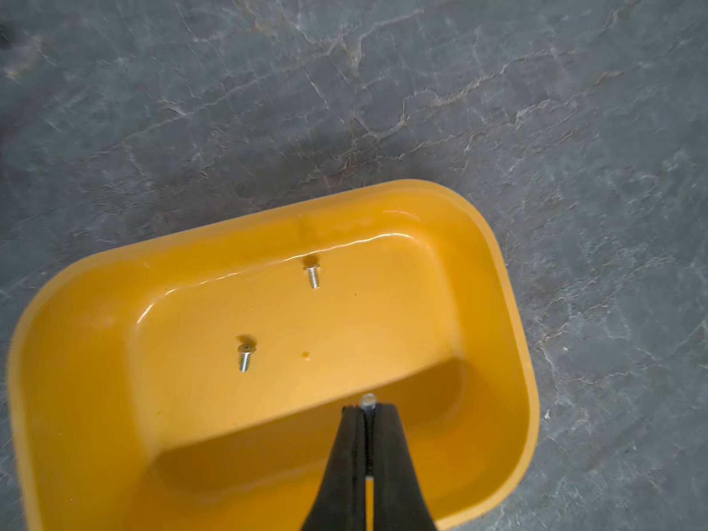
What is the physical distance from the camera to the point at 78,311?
0.161m

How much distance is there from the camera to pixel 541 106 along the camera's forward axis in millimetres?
235

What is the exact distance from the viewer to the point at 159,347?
0.674ft

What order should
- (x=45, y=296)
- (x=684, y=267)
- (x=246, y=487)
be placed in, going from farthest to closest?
(x=684, y=267) > (x=246, y=487) > (x=45, y=296)

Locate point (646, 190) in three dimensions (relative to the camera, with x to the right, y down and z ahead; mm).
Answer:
(243, -58, 234)

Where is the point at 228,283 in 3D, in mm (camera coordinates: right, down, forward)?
(-86, 12, 210)

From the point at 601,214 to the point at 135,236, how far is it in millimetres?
354

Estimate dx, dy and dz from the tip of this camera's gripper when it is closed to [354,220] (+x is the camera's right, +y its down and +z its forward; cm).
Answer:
(-0.3, -7.5, 9.1)

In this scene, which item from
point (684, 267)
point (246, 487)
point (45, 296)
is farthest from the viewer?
point (684, 267)

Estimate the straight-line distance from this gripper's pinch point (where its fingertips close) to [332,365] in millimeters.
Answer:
116

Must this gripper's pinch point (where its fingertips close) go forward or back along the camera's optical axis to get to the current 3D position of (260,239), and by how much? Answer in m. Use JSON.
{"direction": "forward", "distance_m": 0.079}

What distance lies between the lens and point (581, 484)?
0.215m

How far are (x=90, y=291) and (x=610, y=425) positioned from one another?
1.154 ft

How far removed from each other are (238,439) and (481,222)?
202 mm

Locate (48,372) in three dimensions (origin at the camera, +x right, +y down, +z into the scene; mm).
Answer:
(-149, 49, 152)

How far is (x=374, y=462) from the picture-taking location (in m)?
0.071

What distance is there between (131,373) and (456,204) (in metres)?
0.225

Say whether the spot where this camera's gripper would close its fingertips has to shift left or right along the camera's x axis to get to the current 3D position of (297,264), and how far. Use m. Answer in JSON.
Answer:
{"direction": "left", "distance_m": 0.044}

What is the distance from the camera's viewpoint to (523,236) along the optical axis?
8.91 inches

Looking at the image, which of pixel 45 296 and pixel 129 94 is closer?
pixel 45 296

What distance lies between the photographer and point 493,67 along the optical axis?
23.5 centimetres

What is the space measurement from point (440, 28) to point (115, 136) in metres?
0.261

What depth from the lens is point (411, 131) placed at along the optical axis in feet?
0.748

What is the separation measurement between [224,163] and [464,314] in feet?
0.659

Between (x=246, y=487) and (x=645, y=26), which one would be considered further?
(x=645, y=26)

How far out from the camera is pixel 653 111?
24.0cm

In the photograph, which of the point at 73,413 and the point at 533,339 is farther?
the point at 533,339
